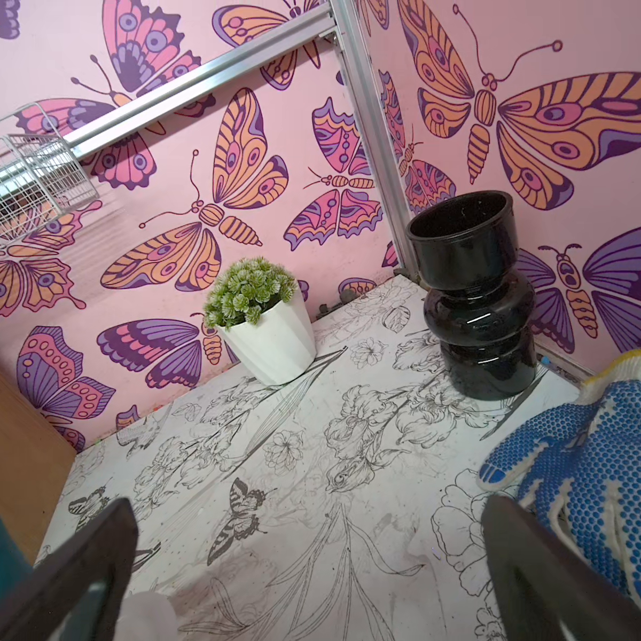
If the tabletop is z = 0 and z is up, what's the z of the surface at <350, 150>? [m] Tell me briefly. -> It's 0.222 m up.
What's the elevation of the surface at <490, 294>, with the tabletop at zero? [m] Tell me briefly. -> It's 0.112 m up.
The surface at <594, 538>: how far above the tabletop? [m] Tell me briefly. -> It's 0.042 m up.
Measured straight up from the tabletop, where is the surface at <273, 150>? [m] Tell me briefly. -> It's 0.275 m up.
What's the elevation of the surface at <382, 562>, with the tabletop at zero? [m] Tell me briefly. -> It's 0.000 m up.
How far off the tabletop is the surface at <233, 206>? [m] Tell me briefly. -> It's 0.229 m up.
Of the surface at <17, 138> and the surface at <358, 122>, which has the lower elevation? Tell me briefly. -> It's the surface at <358, 122>.
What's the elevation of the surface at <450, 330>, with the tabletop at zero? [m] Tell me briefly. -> It's 0.088 m up.
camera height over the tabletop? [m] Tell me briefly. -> It's 0.308 m up.
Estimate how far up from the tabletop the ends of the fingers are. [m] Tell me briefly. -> The drop is 0.225 m.
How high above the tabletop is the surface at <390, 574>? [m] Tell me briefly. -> It's 0.000 m up.
